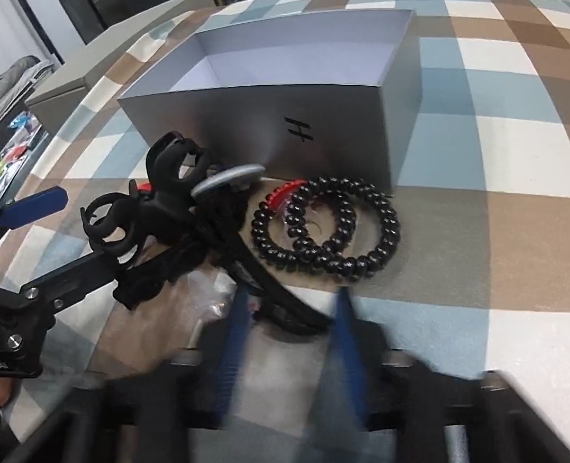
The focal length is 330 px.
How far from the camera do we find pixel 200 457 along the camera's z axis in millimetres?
111

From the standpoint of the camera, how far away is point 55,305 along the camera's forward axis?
4.69 inches

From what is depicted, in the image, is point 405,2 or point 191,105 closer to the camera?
point 191,105

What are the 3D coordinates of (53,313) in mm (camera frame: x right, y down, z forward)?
(-105, 39, 118)

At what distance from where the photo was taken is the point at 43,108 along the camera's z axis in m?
0.550

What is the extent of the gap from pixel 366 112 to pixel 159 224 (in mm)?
114

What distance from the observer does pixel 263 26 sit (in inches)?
7.76

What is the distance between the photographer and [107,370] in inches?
5.84

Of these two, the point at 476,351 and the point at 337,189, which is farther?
the point at 337,189

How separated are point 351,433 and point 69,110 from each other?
2.155 feet

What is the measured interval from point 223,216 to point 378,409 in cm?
11.8

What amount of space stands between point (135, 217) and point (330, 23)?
0.166 m

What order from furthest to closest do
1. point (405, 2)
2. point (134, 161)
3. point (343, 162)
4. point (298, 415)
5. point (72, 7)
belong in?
point (72, 7), point (405, 2), point (134, 161), point (343, 162), point (298, 415)

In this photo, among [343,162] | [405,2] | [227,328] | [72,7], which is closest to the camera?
[227,328]

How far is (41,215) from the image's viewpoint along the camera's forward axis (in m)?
0.193

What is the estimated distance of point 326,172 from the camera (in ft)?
0.531

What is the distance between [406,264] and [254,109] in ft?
0.325

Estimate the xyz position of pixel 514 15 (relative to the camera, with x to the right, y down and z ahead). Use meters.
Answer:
(0.257, -0.237, 0.236)

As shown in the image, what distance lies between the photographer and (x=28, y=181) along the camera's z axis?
1.063 ft

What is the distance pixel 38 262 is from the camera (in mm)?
226

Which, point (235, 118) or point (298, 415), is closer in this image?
point (298, 415)

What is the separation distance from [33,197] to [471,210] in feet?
0.908

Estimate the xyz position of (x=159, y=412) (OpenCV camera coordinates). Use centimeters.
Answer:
(-2.7, 3.9, 5.9)
